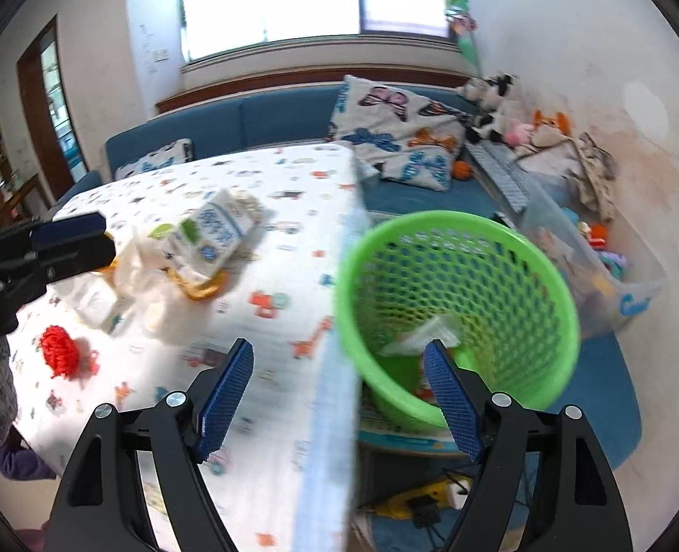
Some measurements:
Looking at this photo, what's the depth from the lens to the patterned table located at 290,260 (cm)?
31.2 cm
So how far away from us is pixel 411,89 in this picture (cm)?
104.6 cm
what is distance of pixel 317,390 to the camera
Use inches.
8.1 in
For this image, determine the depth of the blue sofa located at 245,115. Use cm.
113.8 cm
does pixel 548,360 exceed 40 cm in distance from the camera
no
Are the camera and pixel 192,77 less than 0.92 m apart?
no
